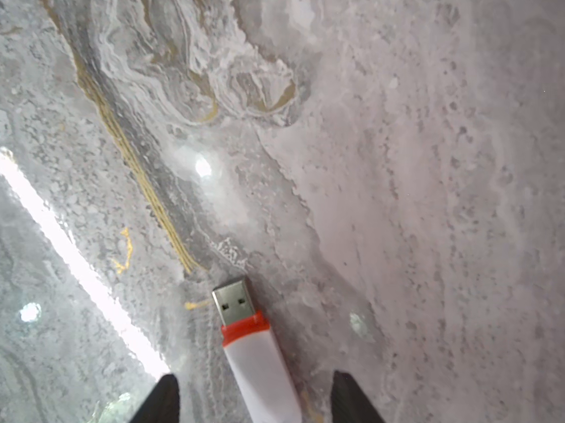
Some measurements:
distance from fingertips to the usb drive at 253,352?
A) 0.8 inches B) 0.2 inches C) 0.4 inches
A
